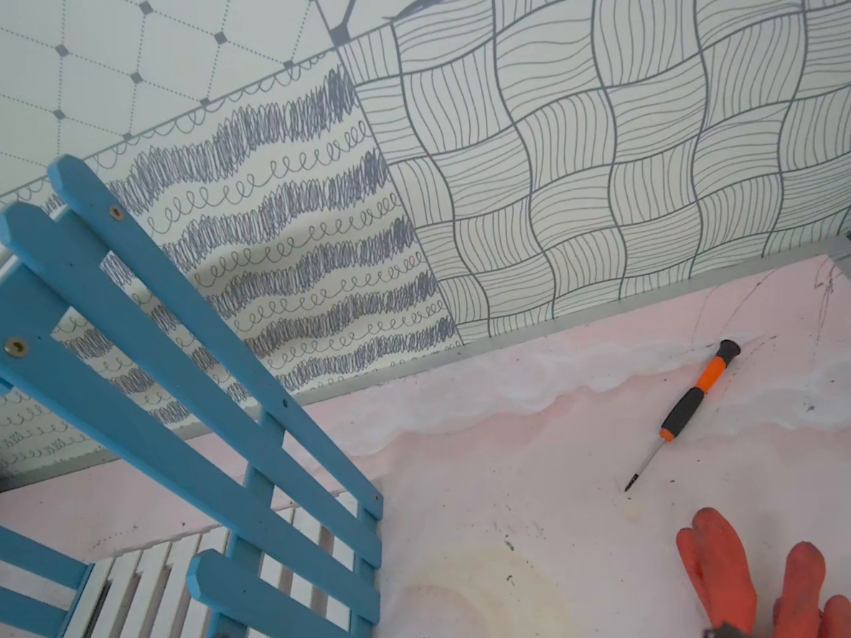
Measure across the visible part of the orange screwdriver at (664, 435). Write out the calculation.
True size ≈ 14.1 cm
Opposite edges: (625, 490), (734, 341)
Size in the image = √((734 − 625)² + (490 − 341)²) = 185 px
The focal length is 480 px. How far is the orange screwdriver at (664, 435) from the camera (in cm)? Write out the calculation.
Depth = focal length × true size / size in the image = 480 × 14.1 / 185 = 36.6 cm
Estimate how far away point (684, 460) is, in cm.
34.8
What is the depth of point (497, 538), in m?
0.36
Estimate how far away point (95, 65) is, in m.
0.33
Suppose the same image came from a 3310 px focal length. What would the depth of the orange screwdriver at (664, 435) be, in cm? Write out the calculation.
Depth = focal length × true size / size in the image = 3310 × 14.1 / 185 = 252.3 cm
